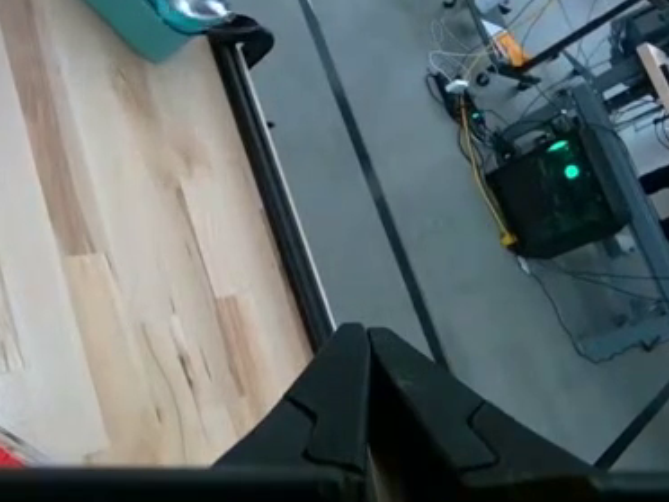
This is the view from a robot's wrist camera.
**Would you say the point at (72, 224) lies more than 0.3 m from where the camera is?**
yep

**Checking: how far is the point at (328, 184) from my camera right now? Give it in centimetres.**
214.2 cm

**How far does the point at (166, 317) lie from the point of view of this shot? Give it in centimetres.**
49.5 cm

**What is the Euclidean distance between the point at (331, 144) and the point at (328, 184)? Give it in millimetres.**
198 mm

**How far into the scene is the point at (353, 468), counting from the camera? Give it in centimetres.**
5.8 cm

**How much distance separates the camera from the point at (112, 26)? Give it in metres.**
0.564 m

